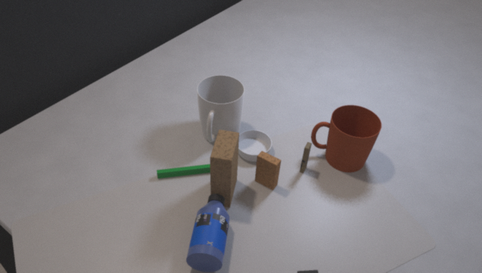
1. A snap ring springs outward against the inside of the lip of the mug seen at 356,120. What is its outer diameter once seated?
~0.094 m
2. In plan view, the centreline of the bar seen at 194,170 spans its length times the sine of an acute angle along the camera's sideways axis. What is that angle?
~77 deg
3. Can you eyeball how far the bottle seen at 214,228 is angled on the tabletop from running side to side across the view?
~83 deg
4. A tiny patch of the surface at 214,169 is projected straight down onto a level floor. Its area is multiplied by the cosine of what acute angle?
~90 deg
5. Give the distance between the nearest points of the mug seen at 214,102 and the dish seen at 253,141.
~0.011 m
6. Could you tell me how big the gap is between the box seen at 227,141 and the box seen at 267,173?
~0.035 m
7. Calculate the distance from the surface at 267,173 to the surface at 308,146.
~0.094 m
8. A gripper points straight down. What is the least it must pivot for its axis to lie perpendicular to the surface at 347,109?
~88 deg
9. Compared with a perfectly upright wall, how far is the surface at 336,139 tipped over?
~3 deg
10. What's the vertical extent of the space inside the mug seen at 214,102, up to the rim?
~0.110 m
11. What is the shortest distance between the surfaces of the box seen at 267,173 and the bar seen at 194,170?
~0.058 m
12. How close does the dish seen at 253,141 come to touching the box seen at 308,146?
~0.071 m
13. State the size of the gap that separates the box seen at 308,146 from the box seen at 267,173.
~0.059 m
